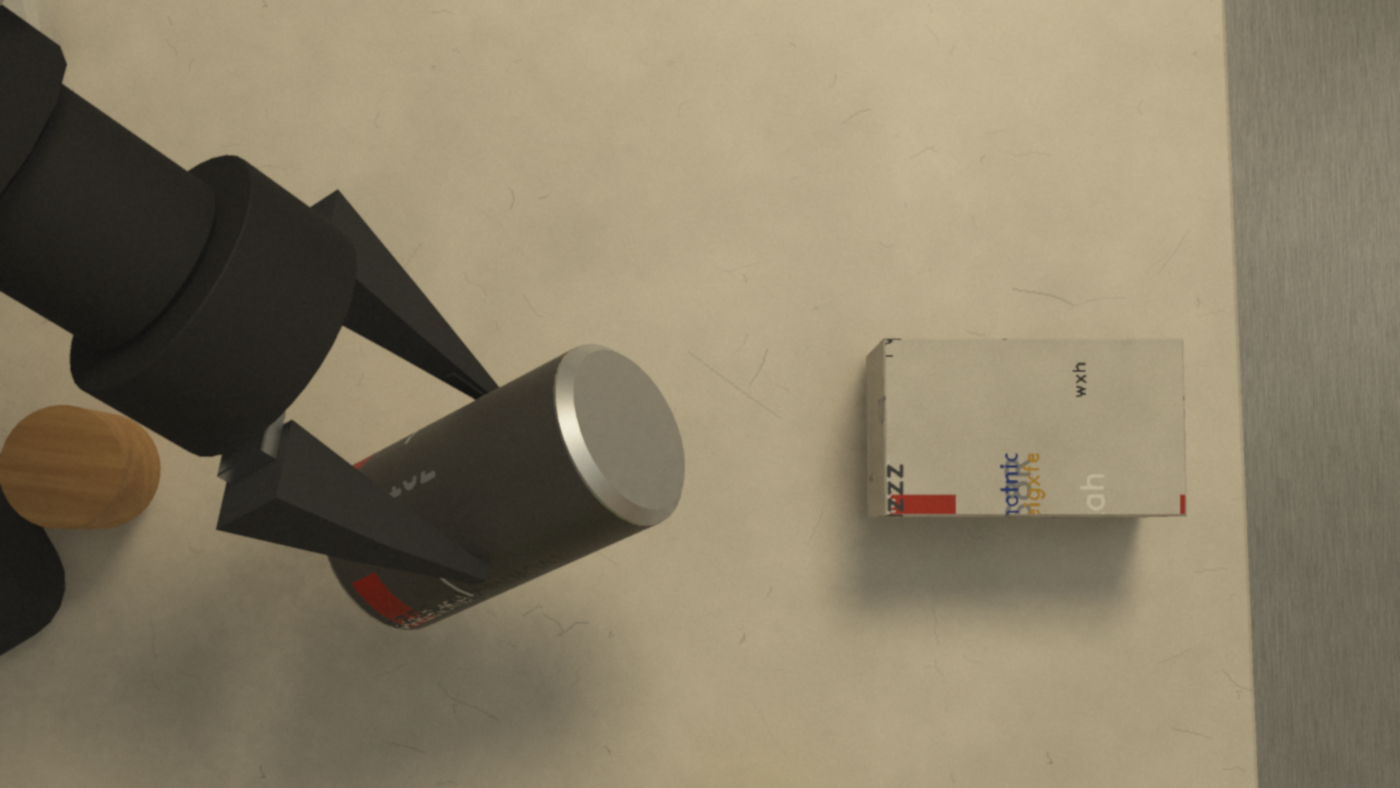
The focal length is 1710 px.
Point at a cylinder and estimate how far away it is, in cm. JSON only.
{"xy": [79, 468], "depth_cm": 70.0}
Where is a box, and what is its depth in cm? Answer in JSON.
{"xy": [1026, 427], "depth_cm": 67.8}
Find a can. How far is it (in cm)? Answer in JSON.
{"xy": [526, 481], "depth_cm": 56.1}
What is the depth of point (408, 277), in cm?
59.8
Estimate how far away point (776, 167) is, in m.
0.760
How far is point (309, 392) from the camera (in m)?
0.753
